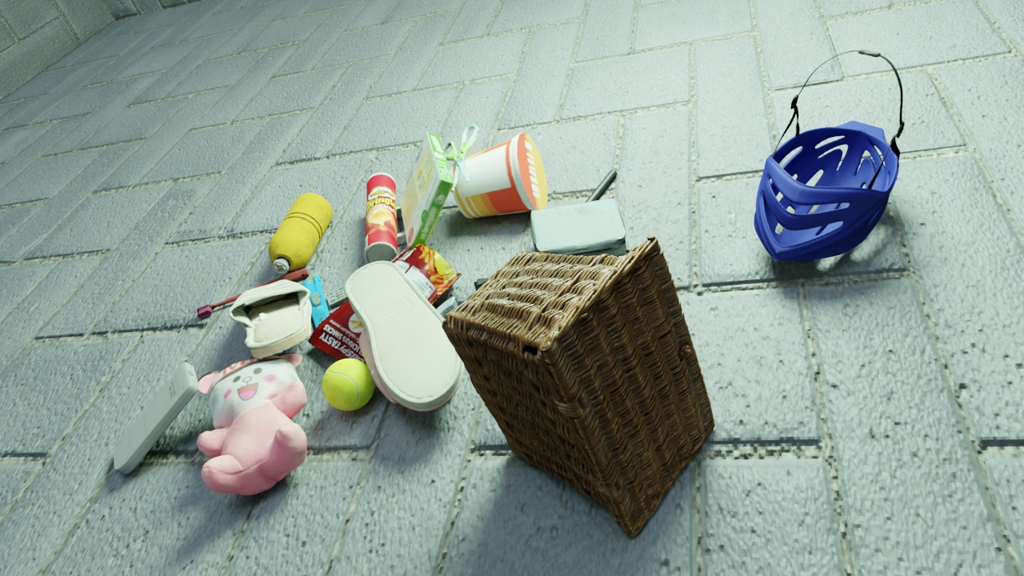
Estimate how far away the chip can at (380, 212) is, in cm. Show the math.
Opposite edges: (380, 173), (380, 260)
True span across the line of sight: about 14.2 cm
Span in pixels = 260 - 173 = 87 px
Focal length: about 730 px
Depth = focal length * true span / span in pixels = 730 * 14.2 / 87 = 119.1 cm
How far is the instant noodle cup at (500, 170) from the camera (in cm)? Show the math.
Opposite edges: (453, 189), (547, 189)
True span across the line of sight: about 14.9 cm
Span in pixels = 547 - 453 = 94 px
Depth = focal length * true span / span in pixels = 730 * 14.9 / 94 = 115.7 cm
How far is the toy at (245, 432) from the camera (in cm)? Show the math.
Opposite edges: (251, 358), (251, 495)
True span across the line of sight: about 17.0 cm
Span in pixels = 495 - 358 = 137 px
Depth = focal length * true span / span in pixels = 730 * 17.0 / 137 = 90.6 cm
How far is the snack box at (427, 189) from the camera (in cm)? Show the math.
Opposite edges: (434, 134), (408, 245)
True span across the line of sight: about 18.1 cm
Span in pixels = sqrt((434 - 408)^2 + (245 - 134)^2) = 114 px
Depth = focal length * true span / span in pixels = 730 * 18.1 / 114 = 115.9 cm
